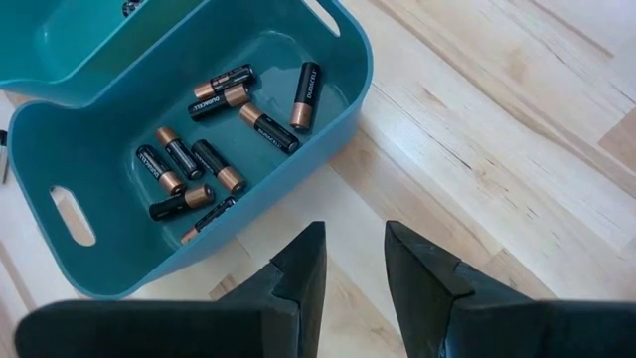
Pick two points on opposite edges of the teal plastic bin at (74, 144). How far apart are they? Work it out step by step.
True size ≈ 20.6 cm
Edge pixels: (40, 224), (365, 36)
Size in pixels = sqrt((365 - 40)^2 + (224 - 36)^2) = 375 px
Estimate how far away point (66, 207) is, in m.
0.277
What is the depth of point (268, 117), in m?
0.239
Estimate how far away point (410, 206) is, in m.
0.220
